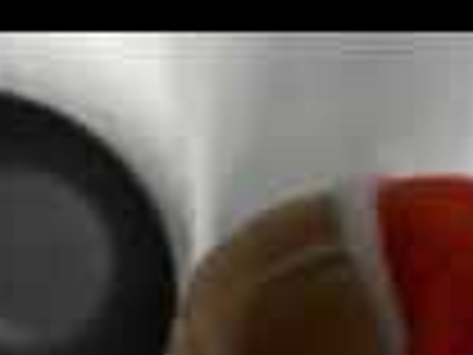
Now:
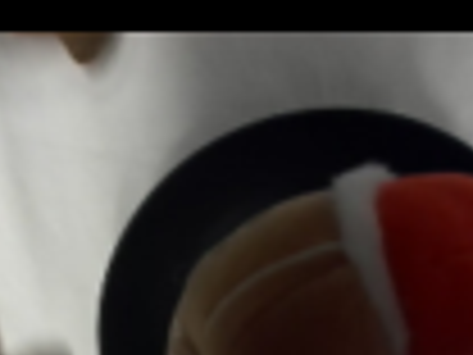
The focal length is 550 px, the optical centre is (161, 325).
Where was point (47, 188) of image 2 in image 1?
out of view
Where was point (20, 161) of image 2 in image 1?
out of view
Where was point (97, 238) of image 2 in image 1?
out of view
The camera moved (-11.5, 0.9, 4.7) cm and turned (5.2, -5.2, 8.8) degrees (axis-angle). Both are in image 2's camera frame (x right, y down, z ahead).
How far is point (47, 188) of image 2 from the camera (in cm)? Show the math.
Same point in image 1: out of view, so can't triangulate
Estimated depth ≈ 26.9 cm
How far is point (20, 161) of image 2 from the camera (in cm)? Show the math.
Same point in image 1: out of view, so can't triangulate
Estimated depth ≈ 26.7 cm
